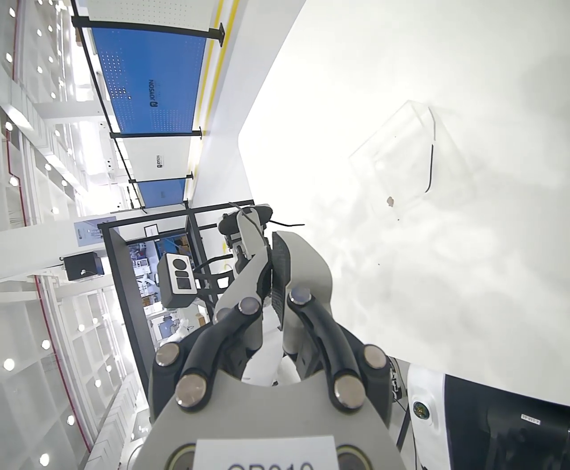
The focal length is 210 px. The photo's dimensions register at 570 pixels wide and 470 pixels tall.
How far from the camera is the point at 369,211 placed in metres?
0.32

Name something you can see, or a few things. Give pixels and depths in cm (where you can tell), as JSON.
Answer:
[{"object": "clear tray", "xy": [377, 147]}, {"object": "zip tie", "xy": [290, 225]}, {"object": "bench", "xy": [356, 66], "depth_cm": 28.0}, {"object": "spare black tie", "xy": [430, 168]}]

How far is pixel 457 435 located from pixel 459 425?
0.02m

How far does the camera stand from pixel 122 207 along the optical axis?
179.03 inches

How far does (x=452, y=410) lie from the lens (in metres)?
0.42

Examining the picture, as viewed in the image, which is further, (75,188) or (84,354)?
(75,188)

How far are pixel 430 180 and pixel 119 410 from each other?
5834 millimetres

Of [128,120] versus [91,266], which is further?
[91,266]

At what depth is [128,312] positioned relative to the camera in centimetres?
81.9

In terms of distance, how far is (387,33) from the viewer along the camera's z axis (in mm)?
232

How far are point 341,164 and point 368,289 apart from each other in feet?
0.70

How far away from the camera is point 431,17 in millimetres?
188

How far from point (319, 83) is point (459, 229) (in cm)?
30.6

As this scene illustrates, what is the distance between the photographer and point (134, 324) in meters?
0.83

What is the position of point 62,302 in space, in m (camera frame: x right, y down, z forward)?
(-3.874, 1.246, 3.671)

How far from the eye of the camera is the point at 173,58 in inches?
66.10

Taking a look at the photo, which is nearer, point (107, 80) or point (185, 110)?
point (107, 80)

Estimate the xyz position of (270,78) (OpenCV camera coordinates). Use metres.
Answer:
(-0.013, -0.346, 0.462)
